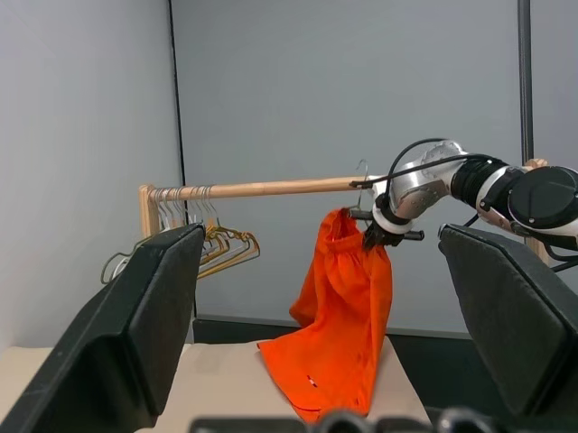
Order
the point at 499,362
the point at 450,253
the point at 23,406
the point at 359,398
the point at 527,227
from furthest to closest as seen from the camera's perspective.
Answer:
the point at 359,398
the point at 527,227
the point at 450,253
the point at 499,362
the point at 23,406

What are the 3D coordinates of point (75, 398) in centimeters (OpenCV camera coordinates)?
(-3.4, 2.9, 5.6)

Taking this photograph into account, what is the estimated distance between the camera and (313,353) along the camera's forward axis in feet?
1.97

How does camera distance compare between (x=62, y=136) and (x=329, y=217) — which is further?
(x=62, y=136)

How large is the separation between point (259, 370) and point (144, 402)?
0.57m

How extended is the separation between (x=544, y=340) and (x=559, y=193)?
34.6 centimetres

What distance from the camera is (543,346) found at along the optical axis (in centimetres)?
6.5

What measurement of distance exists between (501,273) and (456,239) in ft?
0.07

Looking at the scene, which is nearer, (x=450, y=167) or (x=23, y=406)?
(x=23, y=406)

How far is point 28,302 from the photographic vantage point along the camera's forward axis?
751mm

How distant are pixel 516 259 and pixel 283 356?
22.48 inches

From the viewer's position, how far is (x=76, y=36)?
36.13 inches

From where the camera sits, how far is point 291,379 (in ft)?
1.77

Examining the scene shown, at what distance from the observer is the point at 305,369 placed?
56.2 cm

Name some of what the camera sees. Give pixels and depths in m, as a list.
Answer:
- orange shorts (348, 320): 0.644 m

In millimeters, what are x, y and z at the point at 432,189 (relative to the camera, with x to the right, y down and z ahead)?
(190, -38, 467)

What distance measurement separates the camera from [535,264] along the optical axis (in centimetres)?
7.3

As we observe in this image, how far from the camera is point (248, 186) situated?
711 mm
